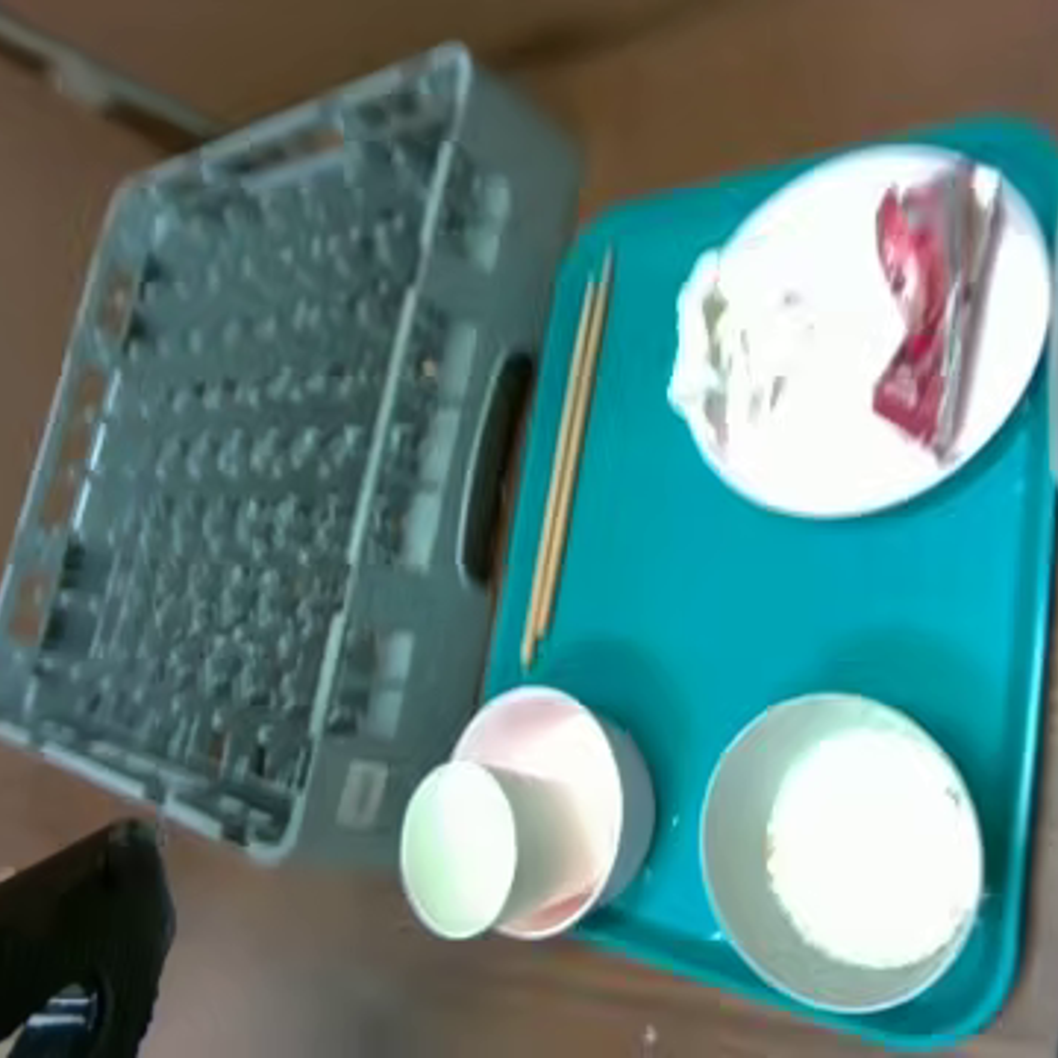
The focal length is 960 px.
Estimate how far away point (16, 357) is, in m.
0.893
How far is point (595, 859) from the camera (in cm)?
47.0
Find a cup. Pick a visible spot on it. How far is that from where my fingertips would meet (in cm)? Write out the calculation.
Where the fingertips would meet: at (615, 875), depth ≈ 9.5 cm
Cup: at (456, 847), depth ≈ 43.9 cm
Forward = object depth - fingertip depth = 43.9 - 9.5 = 34.4 cm
Right of the fingertips ≈ -7.4 cm
Down from the fingertips ≈ 11.4 cm
Distance = sqrt(forward^2 + right^2 + down^2) = sqrt(34.4^2 + (-7.4)^2 + 11.4^2) = 37.0 cm
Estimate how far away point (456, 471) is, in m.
0.571
